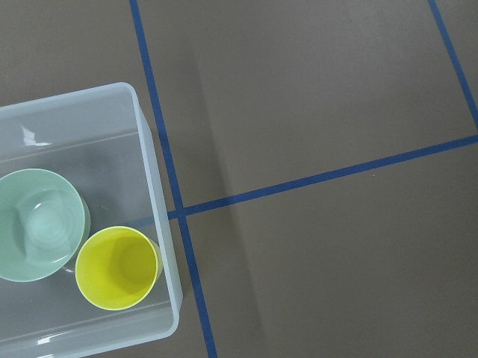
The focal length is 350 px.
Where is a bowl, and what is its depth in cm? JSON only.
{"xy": [37, 224], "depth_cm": 41.3}
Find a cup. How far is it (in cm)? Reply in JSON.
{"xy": [116, 267], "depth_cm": 39.8}
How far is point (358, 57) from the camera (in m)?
0.459
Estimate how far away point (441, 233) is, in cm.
42.2
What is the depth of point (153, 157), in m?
0.388
